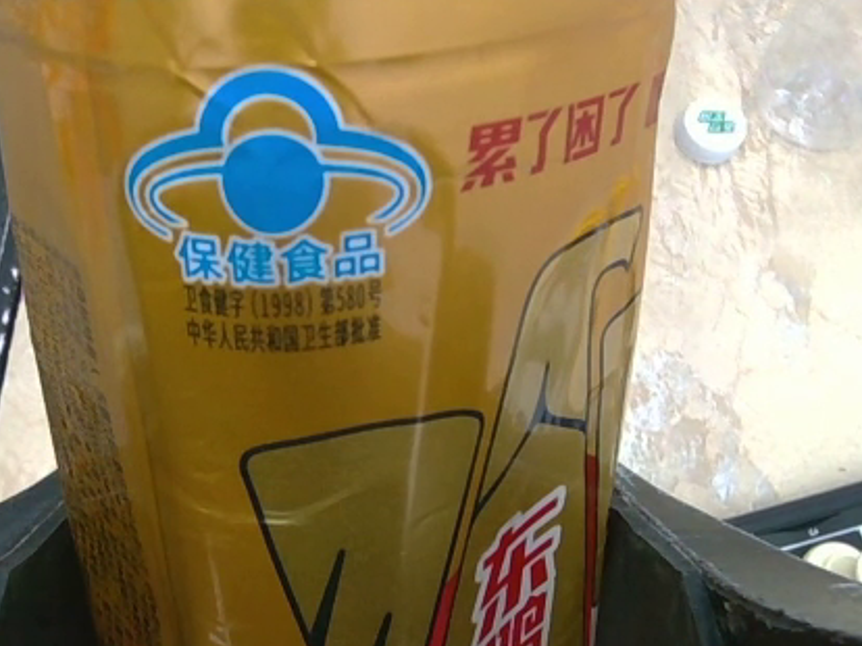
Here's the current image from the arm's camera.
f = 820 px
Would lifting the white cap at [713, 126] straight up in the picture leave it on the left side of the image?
No.

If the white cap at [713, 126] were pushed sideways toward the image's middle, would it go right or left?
Left.

